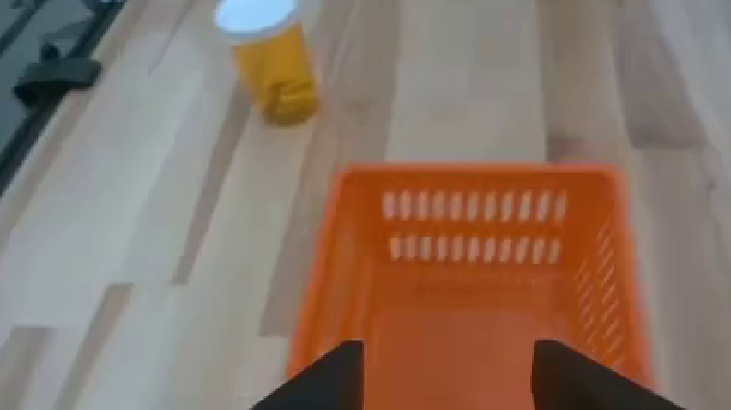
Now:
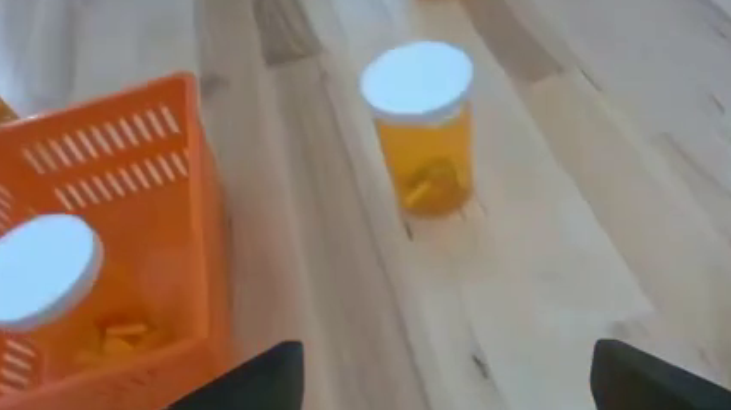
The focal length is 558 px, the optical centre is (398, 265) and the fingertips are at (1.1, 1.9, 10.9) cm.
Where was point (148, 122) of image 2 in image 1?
[536, 202]
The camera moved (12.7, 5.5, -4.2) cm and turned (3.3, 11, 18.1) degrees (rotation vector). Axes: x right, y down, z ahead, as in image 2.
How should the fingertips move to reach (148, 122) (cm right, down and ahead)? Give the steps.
Same point in image 1: (536, 202)
Lens distortion: small
Without the rotation = (536, 202) rotated by (-3.3, -11, -18.1) degrees = (407, 213)
Disparity in x = 407 - 148 = 259 px
Pixels from centre = 407 - 398 = 9 px
Depth = (focal length × move right - pixels from centre × move ahead) / disparity = (558 × 12.7 - 9 × (-4.2)) / 259 = (7086.6 - (-37.8)) / 259 = 7124.4 / 259 = 27.5 cm
Right of the camera = (x - centre x) × depth / focal length = (148 - 398) × 27.5 / 558 = -12.3 cm
Down from the camera = (y - centre y) × depth / focal length = (122 - 265) × 27.5 / 558 = -7.0 cm
Offset = (right, down, depth) - fingertips = (-12.3, -7.0, 27.5) - (1.1, 1.9, 10.9) = (-13.4, -8.9, 16.6) cm
Between the fingers? no
